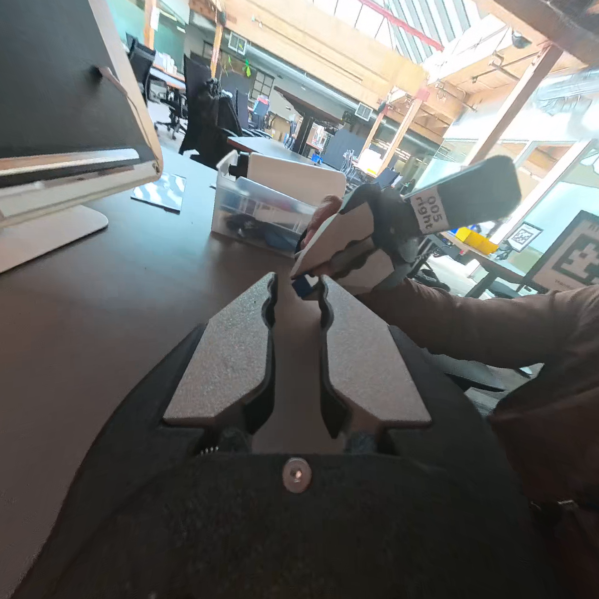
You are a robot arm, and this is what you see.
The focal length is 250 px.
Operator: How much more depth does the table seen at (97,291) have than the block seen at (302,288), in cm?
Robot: 7.2 cm.
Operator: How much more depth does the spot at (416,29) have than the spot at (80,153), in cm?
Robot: 439.5 cm.
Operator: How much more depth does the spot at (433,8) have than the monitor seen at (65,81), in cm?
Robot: 394.8 cm.
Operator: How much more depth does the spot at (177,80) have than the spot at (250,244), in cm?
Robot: 322.2 cm.
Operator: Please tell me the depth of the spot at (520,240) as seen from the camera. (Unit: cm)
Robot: 269.5 cm.
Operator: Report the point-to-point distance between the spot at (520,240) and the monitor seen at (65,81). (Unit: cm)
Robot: 360.3 cm.
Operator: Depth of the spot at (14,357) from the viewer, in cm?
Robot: 16.8 cm.
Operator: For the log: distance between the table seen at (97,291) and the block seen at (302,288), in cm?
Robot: 20.5 cm.
